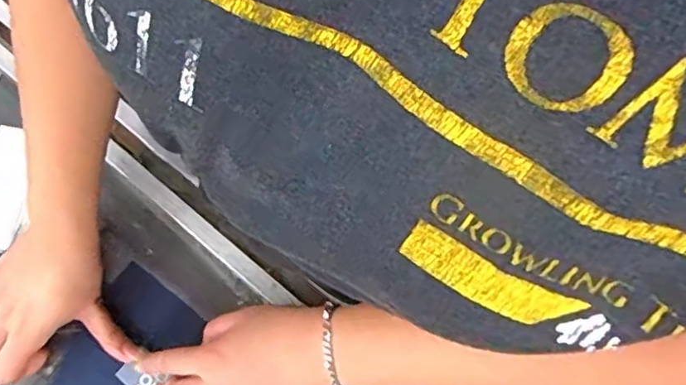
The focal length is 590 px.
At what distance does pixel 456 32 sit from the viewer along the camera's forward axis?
0.551ft

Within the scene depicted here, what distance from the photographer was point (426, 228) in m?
0.201

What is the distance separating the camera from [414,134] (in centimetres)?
18.5

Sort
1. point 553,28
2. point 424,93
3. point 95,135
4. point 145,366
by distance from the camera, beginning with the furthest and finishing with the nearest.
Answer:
point 145,366 → point 95,135 → point 424,93 → point 553,28

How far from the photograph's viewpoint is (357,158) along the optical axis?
0.200 metres

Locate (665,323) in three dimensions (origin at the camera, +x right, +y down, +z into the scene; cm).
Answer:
(9.3, 3.8, 19.4)

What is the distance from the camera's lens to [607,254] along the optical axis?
7.47 inches

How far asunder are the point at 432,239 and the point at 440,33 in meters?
0.068

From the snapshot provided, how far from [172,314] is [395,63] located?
38.8 centimetres

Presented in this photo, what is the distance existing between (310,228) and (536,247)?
8.6 centimetres

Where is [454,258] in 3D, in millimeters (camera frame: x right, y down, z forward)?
(35, 21, 203)

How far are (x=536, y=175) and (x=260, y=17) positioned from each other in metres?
0.094

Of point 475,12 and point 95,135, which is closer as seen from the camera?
point 475,12

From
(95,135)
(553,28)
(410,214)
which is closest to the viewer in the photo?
(553,28)

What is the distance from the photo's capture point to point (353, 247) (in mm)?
228

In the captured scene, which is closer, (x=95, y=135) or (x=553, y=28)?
(x=553, y=28)

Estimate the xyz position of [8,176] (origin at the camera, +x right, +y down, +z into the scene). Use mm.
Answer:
(-301, -13, 494)

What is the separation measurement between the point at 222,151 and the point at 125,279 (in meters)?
0.316

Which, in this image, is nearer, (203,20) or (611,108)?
(611,108)

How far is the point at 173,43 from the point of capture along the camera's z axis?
0.648 ft

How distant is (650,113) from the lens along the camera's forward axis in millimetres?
160

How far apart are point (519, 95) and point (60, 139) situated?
0.329 meters

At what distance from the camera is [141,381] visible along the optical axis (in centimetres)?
46.8
